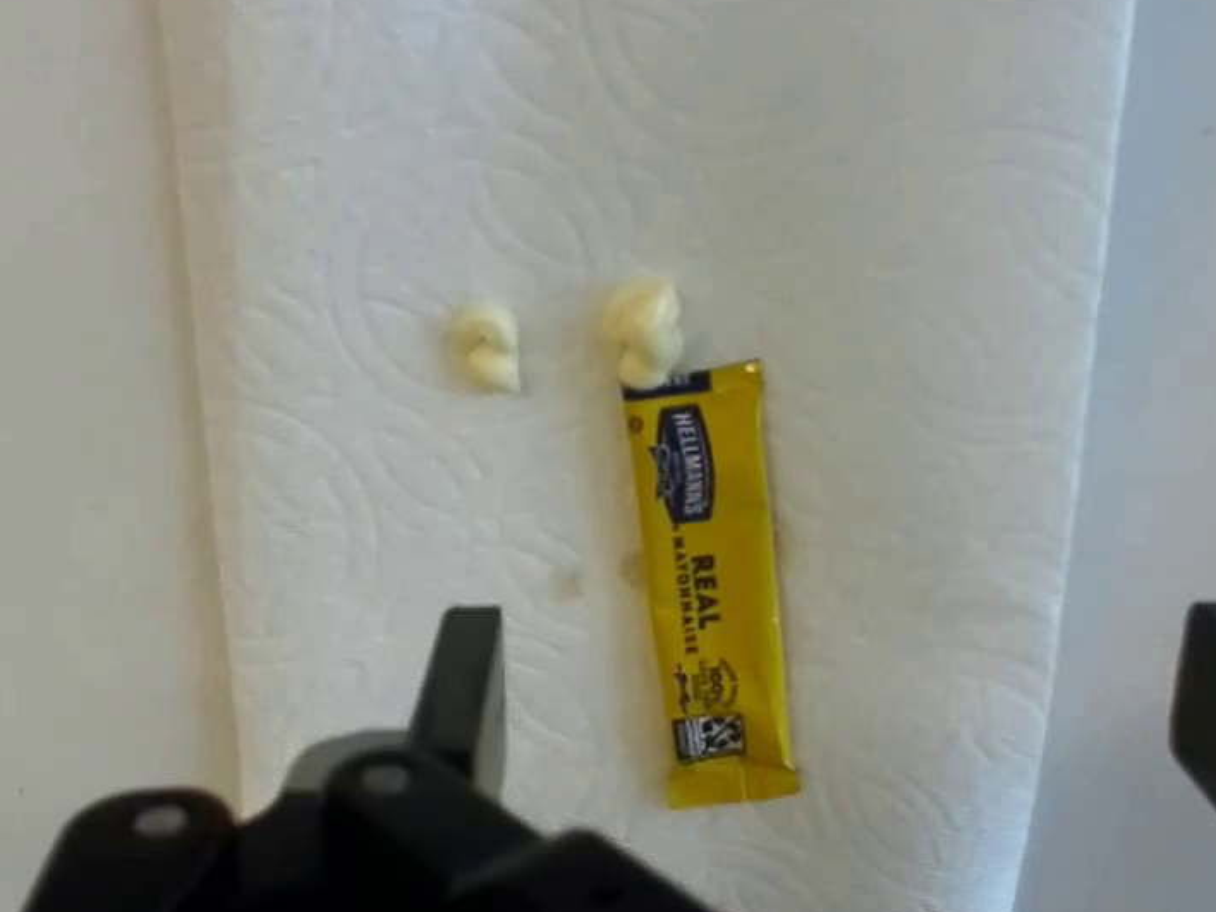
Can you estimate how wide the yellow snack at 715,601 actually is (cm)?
2.8 centimetres
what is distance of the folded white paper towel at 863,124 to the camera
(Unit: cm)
23.3 centimetres
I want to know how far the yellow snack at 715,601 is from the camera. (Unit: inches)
10.7 inches
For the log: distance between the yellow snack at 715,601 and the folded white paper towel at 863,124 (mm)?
102 millimetres
